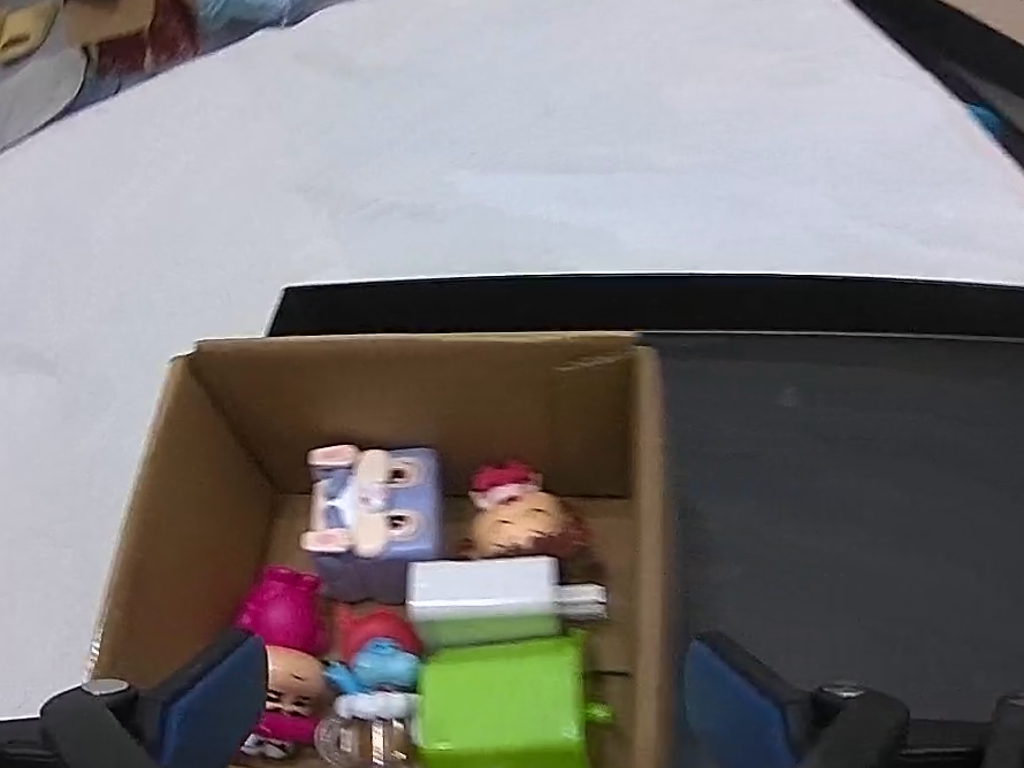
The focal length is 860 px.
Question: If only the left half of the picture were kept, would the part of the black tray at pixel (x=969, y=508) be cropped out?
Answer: Yes

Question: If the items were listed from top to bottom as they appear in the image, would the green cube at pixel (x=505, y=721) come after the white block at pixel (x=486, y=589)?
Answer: Yes

